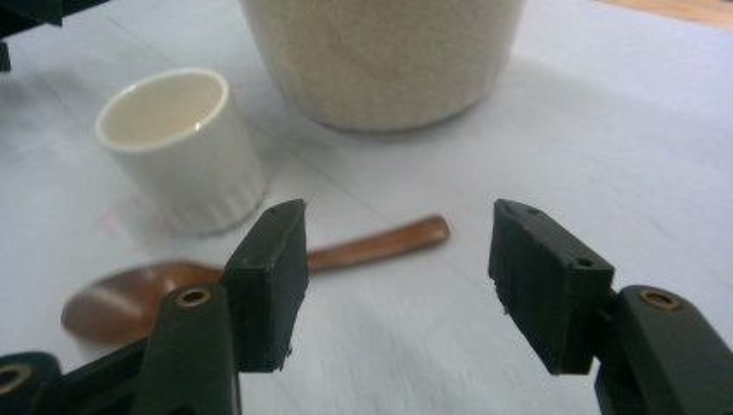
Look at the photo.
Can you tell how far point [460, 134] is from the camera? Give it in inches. 9.6 in
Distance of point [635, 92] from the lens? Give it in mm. 251 mm
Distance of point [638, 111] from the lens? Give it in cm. 24.0 cm
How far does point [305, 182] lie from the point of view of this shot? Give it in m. 0.232 m
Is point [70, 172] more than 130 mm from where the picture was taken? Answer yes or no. yes
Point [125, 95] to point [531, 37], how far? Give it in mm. 298 mm
